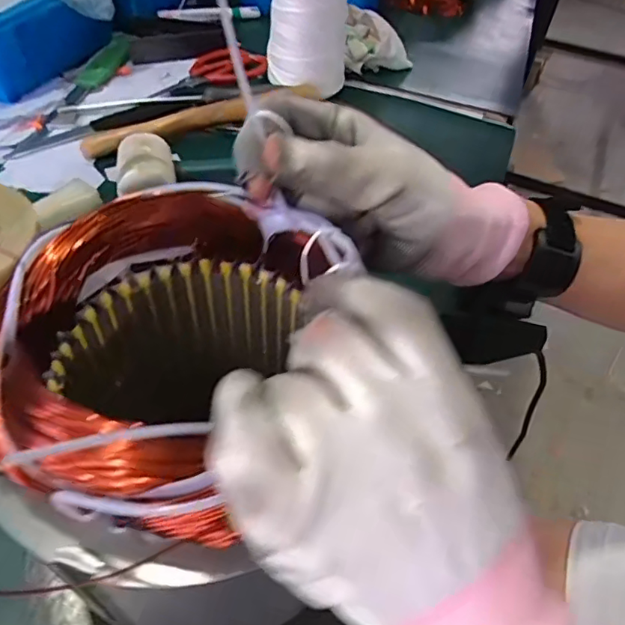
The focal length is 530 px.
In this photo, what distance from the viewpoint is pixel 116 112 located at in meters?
0.563

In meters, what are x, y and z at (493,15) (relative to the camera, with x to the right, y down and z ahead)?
(0.295, -0.483, 0.835)

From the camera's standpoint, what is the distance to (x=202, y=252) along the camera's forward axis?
0.794 feet

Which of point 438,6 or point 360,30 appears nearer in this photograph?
point 360,30

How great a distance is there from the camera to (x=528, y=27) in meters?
0.853

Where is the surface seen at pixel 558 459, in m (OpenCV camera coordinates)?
(0.588, 0.350, 1.236)

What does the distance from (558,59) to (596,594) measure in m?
2.101

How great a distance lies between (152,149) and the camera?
470 millimetres

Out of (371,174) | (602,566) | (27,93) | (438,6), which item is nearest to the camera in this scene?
(371,174)

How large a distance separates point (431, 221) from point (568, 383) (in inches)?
45.09

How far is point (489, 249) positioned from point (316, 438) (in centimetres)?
16.0

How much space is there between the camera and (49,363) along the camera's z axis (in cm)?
20.7

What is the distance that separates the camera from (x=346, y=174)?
211 mm

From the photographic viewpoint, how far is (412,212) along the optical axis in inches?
8.89

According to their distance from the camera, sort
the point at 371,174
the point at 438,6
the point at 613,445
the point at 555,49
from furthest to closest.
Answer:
1. the point at 555,49
2. the point at 613,445
3. the point at 438,6
4. the point at 371,174

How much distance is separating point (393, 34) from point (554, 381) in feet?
2.953

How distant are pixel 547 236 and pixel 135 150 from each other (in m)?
0.342

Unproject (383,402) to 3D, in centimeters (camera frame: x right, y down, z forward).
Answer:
(2.1, 2.6, 15.3)

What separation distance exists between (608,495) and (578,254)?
114.9cm

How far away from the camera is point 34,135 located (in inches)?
21.24

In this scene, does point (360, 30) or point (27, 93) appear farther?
point (360, 30)

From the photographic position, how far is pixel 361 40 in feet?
2.122

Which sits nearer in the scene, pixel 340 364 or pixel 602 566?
pixel 340 364
